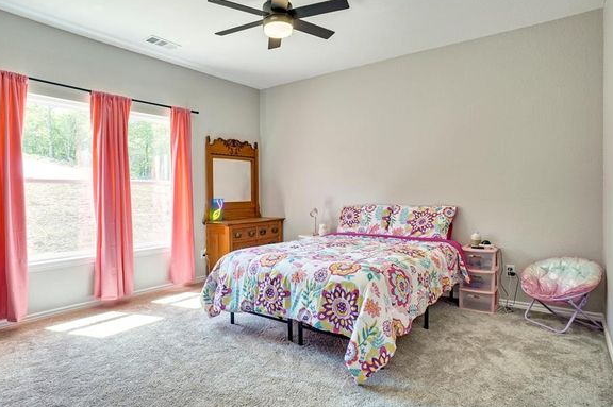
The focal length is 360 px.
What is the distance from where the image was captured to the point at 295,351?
8.99 ft

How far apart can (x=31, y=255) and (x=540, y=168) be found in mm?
5000

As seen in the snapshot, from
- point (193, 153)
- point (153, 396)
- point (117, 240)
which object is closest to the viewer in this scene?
point (153, 396)

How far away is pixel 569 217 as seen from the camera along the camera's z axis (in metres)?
3.50

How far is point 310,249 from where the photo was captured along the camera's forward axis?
133 inches

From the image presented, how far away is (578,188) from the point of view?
3.45 meters

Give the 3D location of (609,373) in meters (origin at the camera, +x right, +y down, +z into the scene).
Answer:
(1.94, 1.09, 2.40)

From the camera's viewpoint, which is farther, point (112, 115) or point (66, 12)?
point (112, 115)

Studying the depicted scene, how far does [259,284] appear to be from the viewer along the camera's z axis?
9.47 ft

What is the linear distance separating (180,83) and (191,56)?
413 millimetres

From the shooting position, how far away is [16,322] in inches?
127

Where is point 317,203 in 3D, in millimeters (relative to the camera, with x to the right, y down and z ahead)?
(158, -1, 5279)

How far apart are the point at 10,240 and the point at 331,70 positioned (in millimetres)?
4087

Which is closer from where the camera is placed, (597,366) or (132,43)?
(597,366)

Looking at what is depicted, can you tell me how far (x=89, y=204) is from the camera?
3.84 m

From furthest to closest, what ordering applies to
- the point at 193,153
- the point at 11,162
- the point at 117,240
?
the point at 193,153 → the point at 117,240 → the point at 11,162

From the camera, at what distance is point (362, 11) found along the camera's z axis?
3.30m

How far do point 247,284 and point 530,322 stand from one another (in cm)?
253

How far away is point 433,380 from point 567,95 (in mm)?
2953

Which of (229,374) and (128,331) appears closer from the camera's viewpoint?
(229,374)

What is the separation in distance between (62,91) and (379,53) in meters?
3.47

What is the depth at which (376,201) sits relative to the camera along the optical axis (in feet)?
15.5

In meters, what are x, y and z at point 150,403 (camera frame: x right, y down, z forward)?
(-0.89, 1.14, 2.07)
